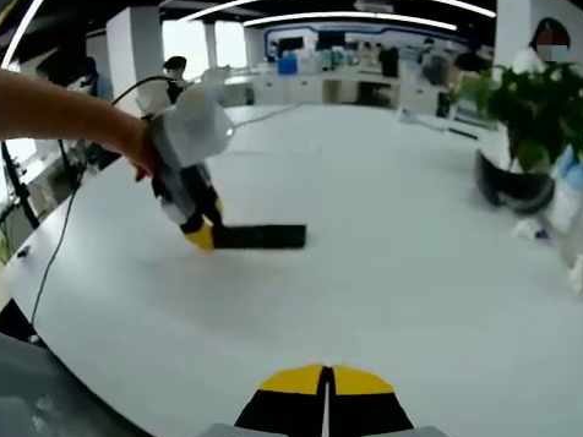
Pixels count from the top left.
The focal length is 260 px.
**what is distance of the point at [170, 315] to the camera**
25.4 cm

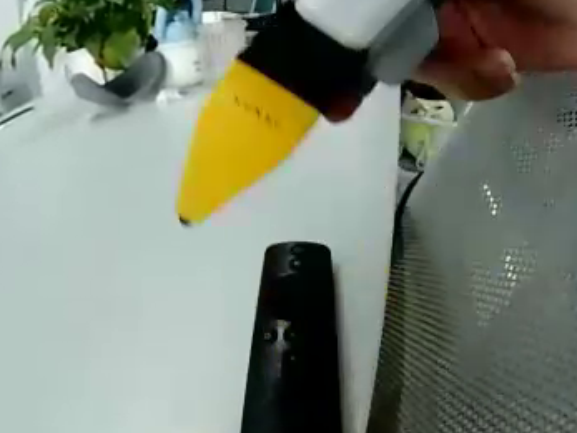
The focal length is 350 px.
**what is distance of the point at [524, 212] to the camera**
13.1 cm

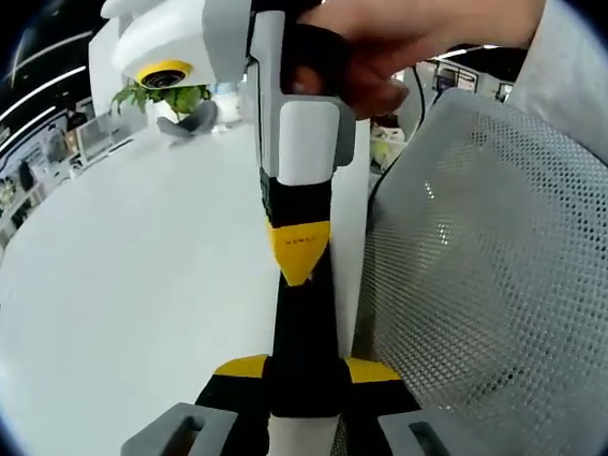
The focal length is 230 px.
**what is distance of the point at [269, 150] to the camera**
7.2 cm

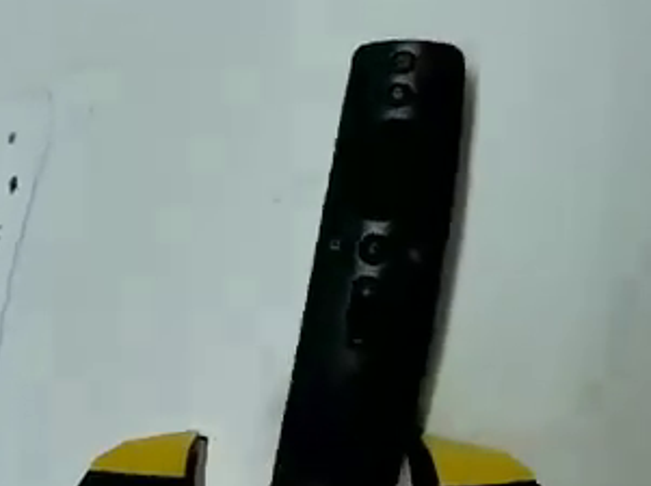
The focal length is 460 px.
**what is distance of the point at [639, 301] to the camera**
11.2 cm

